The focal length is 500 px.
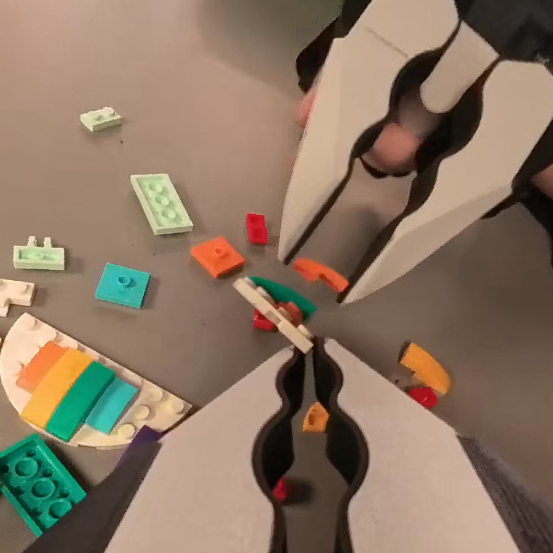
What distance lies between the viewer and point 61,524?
7.3 cm

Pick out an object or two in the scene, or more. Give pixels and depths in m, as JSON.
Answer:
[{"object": "white half-round plate", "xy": [274, 313], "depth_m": 0.134}, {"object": "green brick", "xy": [36, 480], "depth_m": 0.137}]

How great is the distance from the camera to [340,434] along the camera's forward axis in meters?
0.098

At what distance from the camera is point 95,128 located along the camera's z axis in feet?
0.838

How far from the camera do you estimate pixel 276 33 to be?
0.378 metres

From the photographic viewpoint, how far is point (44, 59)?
0.283 metres
